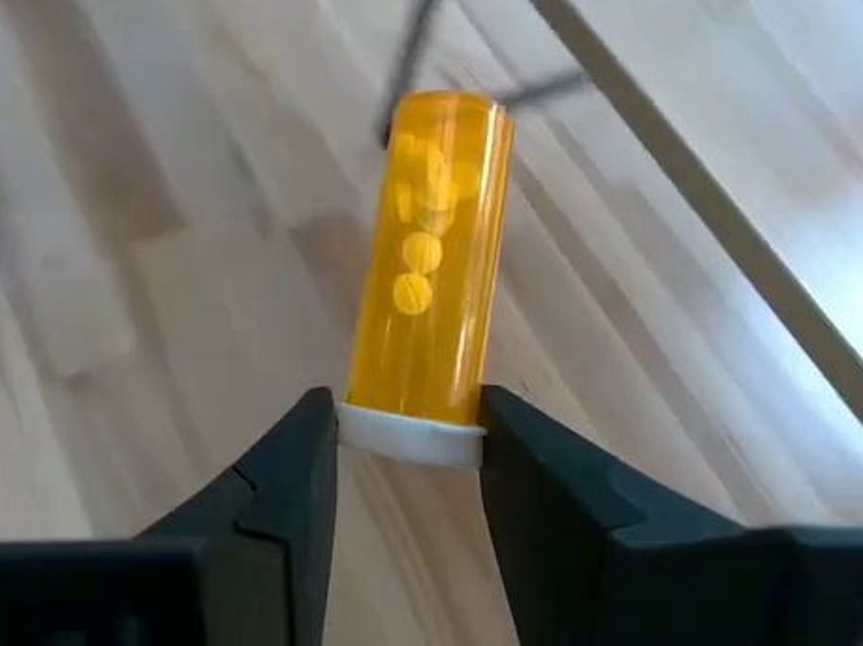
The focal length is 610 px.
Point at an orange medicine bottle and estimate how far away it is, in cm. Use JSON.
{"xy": [408, 410], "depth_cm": 9.4}
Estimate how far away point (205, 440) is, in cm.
26.6
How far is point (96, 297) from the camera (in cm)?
28.3
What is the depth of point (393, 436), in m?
0.09
